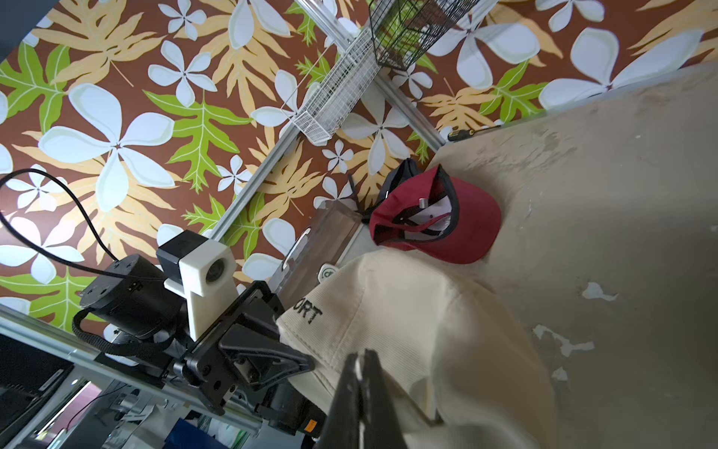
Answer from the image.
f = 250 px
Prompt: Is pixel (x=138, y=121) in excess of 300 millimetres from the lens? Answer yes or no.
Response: Yes

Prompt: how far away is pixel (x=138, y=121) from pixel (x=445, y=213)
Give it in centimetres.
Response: The distance is about 76.4 centimetres.

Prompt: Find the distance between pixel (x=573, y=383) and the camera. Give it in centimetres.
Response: Roughly 26.5 centimetres.

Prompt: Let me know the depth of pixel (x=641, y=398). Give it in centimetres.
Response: I'd say 22.5 centimetres.

